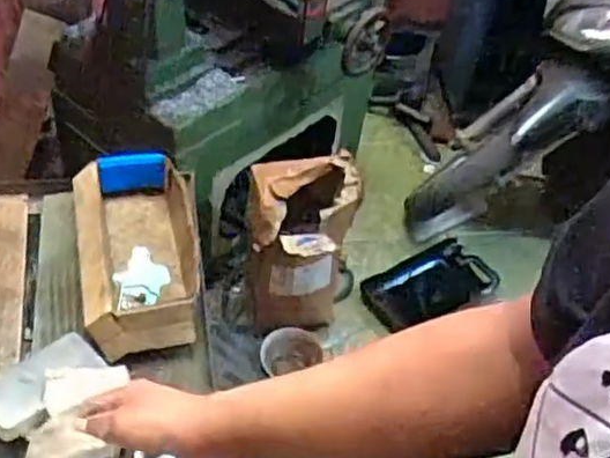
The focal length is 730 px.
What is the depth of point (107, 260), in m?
0.867
